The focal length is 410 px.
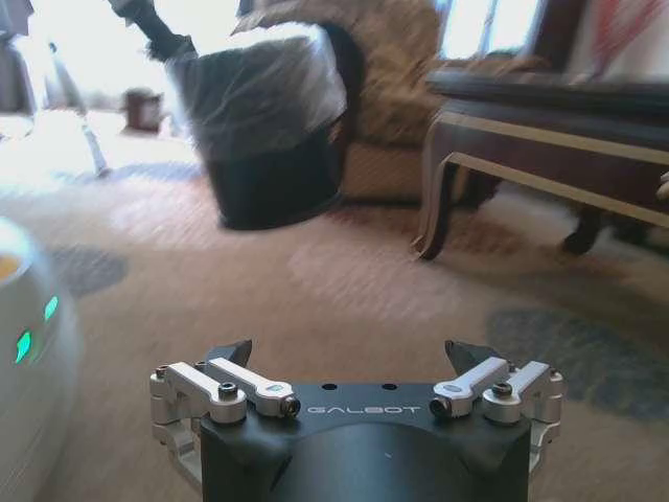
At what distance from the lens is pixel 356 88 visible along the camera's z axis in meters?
1.439

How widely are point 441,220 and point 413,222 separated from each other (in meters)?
0.445

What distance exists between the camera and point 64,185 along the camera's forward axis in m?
1.422

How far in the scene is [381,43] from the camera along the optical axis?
76.79 inches

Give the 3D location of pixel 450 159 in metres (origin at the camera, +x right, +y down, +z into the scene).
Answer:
(0.322, -0.256, 1.100)

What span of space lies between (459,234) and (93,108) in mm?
3414

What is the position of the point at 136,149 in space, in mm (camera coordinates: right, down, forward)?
(-1023, -559, 2154)

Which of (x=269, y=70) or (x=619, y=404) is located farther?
(x=619, y=404)

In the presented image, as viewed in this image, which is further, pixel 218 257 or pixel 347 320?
pixel 218 257

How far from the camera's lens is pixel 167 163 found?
1936 mm

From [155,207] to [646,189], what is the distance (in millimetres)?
1277

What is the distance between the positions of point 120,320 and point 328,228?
78.6 cm

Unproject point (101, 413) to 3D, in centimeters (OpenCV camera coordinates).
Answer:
(-29.6, 20.6, 52.8)

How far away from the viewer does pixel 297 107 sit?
0.596 meters

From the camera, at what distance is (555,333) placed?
0.922 meters

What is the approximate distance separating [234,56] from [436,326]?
639 millimetres

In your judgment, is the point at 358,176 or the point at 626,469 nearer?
the point at 626,469

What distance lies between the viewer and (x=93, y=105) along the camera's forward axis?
3.490 metres

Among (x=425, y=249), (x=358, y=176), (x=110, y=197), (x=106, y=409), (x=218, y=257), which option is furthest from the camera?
(x=358, y=176)

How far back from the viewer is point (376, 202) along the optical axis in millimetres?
1759

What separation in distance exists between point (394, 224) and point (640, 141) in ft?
3.006

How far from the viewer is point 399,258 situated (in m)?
1.219

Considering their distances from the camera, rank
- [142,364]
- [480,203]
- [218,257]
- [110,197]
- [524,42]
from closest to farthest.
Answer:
[142,364] → [218,257] → [110,197] → [480,203] → [524,42]
